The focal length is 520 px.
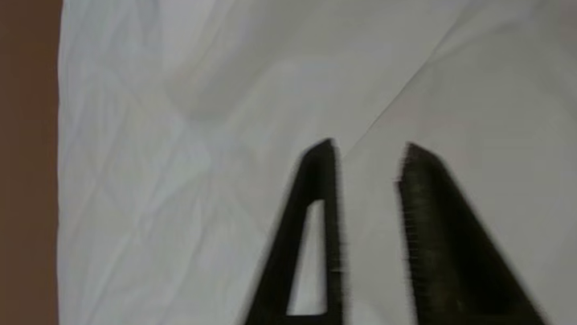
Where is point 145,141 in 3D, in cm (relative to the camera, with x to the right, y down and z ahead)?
(-16.5, -2.4, 61.9)

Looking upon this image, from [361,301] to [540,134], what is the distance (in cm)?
14.3

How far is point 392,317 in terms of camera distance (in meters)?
0.289

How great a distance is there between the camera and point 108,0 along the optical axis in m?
0.759

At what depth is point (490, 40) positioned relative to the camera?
0.864 feet

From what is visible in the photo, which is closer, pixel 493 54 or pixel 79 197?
pixel 493 54

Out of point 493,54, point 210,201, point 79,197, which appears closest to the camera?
point 493,54

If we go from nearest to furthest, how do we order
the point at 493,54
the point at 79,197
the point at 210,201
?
1. the point at 493,54
2. the point at 210,201
3. the point at 79,197

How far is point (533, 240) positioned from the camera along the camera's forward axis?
223 millimetres

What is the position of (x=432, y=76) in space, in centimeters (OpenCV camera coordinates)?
(8.3, -4.9, 29.2)

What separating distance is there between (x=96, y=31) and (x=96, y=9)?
40 mm

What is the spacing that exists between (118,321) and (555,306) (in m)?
0.488

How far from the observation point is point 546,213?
219 mm

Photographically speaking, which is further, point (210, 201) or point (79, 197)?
point (79, 197)

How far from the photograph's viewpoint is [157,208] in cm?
57.3

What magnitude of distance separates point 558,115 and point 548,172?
0.085ft

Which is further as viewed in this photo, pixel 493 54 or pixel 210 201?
pixel 210 201

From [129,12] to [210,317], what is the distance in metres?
0.427

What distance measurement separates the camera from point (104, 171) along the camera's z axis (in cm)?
66.7

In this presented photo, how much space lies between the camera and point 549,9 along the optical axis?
236 mm

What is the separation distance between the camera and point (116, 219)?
24.64 inches

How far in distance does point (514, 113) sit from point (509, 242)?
0.202 ft

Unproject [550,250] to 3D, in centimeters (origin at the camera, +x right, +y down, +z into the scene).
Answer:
(11.4, 3.8, 21.5)
